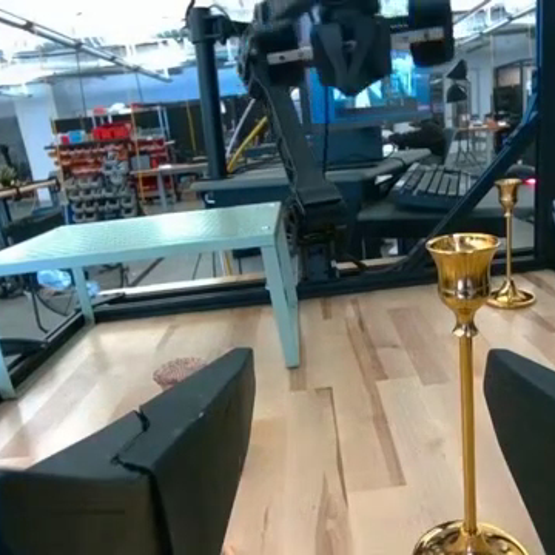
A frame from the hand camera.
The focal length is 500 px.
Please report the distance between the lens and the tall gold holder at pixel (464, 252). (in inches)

About 8.2 in.

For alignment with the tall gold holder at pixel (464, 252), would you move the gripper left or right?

Right.

